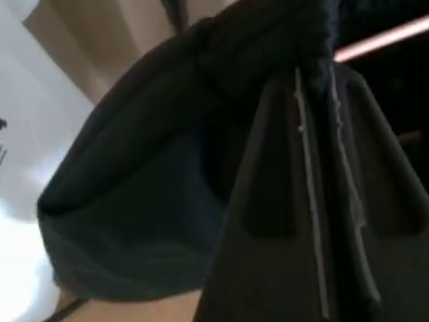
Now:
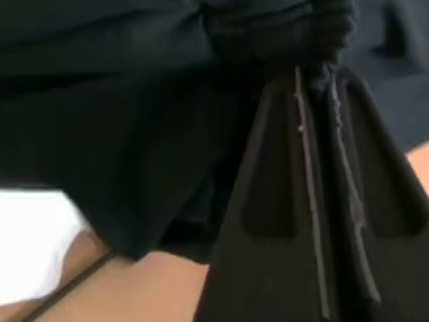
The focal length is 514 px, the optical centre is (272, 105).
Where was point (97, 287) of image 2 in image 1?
[89, 314]
